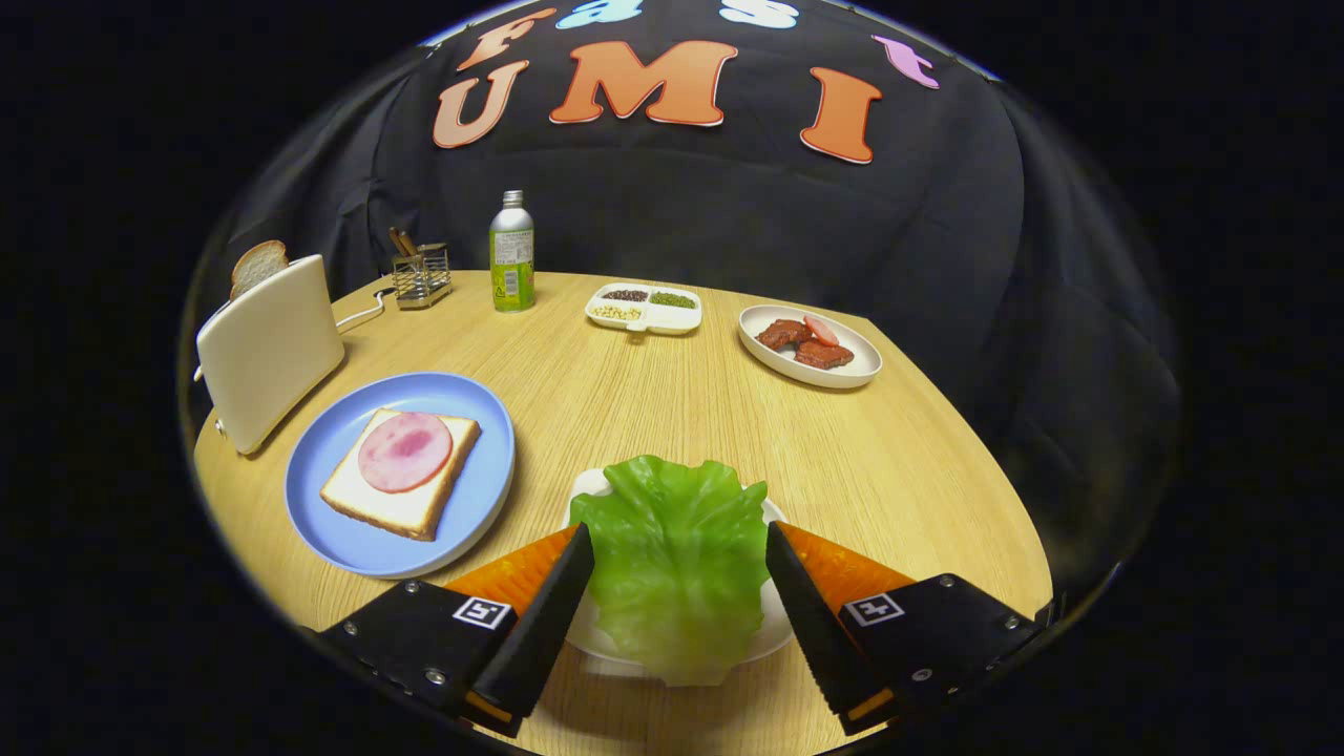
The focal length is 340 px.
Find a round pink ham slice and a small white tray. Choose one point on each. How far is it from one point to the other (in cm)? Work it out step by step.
Round pink ham slice: at (407, 444), depth ≈ 18.0 cm
Small white tray: at (665, 318), depth ≈ 44.2 cm
Offset in the image plane ≈ 22.7 cm
Depth offset = 44.2 - 18.0 = 26.2 cm
Total distance = sqrt(offset in the image plane^2 + depth offset^2) = sqrt(22.7^2 + 26.2^2) = 34.7 cm
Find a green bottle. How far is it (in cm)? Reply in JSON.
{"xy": [510, 227], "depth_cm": 36.5}
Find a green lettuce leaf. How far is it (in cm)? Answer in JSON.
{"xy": [674, 526], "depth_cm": 15.8}
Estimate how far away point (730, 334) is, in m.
0.463
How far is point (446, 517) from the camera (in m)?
0.164
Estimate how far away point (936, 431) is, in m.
0.331
